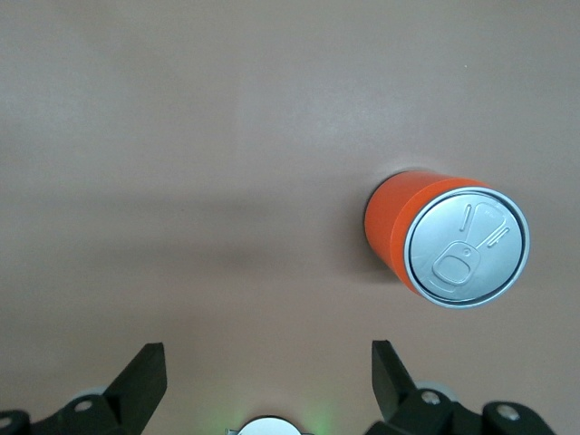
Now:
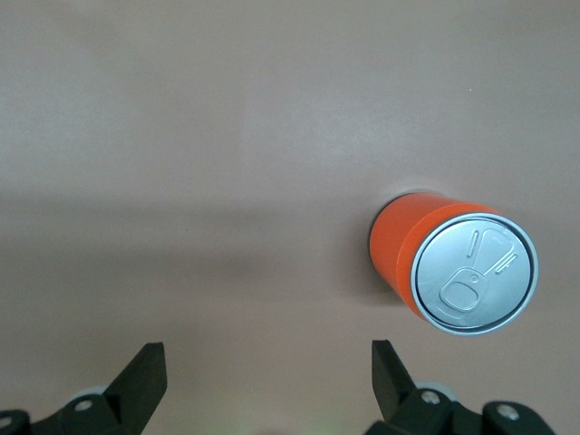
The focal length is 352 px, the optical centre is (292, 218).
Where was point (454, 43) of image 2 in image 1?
[449, 17]
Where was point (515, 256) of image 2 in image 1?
[507, 229]
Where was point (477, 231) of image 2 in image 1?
[469, 205]
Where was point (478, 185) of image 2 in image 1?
[472, 162]
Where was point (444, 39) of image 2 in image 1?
[439, 13]
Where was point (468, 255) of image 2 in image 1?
[461, 229]
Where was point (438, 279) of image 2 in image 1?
[431, 253]
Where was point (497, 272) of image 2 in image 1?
[489, 245]
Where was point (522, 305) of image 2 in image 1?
[513, 278]
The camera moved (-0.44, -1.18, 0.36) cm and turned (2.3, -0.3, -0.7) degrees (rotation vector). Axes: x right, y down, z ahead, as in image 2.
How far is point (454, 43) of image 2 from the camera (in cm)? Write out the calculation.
In image 1: (449, 17)
Lens distortion: small
Corrected for the turn = (449, 17) rotated by (-2.3, 0.3, 0.7) degrees = (450, 37)
Shift in y = 37 - 43 = -6 px, too small to triangulate
Depth ≈ 58.8 cm
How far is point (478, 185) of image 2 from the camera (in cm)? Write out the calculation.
In image 1: (472, 162)
Lens distortion: small
Corrected for the turn = (472, 162) rotated by (-2.3, 0.3, 0.7) degrees = (474, 178)
Shift in y = 178 - 185 = -7 px, too small to triangulate
Depth ≈ 62.6 cm
